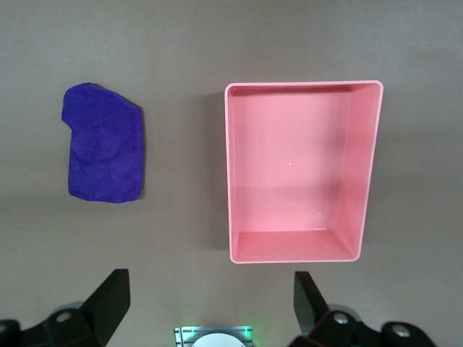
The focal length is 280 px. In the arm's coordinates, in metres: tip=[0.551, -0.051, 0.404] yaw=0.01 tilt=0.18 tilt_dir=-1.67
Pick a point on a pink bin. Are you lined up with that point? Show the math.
Pink bin: pixel (301, 139)
Going straight down, the gripper lands at: (228, 157)
Gap right in the picture ≈ 0.139 m
Gap up in the picture ≈ 0.012 m
Picture right, in the arm's axes = (cos(yaw), sin(yaw)) = (cos(0.01), sin(0.01)) = (1.000, 0.010)
Picture up, in the arm's axes = (-sin(yaw), cos(yaw)) = (-0.010, 1.000)
Move = gap right × picture right + gap up × picture up = 0.139 × (1.000, 0.010) + 0.012 × (-0.010, 1.000) = (0.139, 0.013) m
New position = tip + move = (0.551, -0.051) + (0.139, 0.013) = (0.690, -0.038) m
Distance to move = √(0.139² + 0.013²) = 0.140 m
Lined up (within 0.02 m)? 0.140 ≥ 0.02, so no
